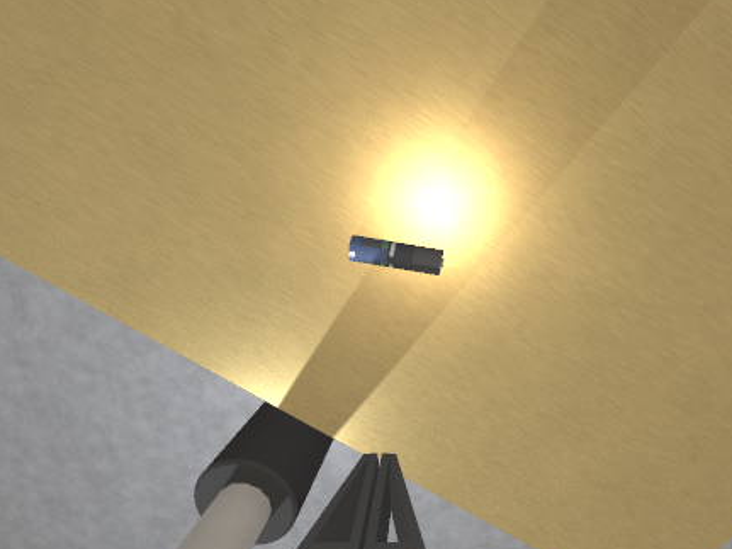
To center the spot at <678, 216> on the tool axis, the gripper moves 18 cm right and 4 cm up.
In the wrist camera image, pointing straight at the battery requires the gripper to move up.
The sideways correction needed to align the end effector with the spot at <450, 442> is 3 cm right.
